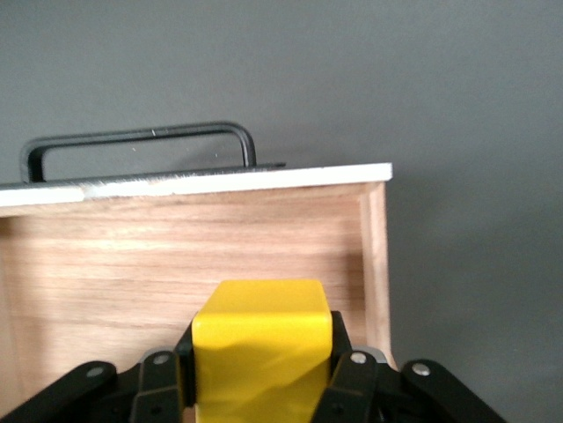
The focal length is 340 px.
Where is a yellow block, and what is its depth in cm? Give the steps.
Location: (262, 332)
Endpoints: (194, 351), (330, 351)
Size in the image = 330 - 194 = 136 px
True size ≈ 5.0 cm
Distance from the camera = focal length × true size / size in the image = 340 × 5.0 / 136 = 12.5 cm
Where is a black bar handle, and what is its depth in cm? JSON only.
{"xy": [33, 150], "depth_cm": 23.2}
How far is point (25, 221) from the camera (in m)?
0.272
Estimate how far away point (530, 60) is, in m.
0.339
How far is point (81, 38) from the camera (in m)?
0.357
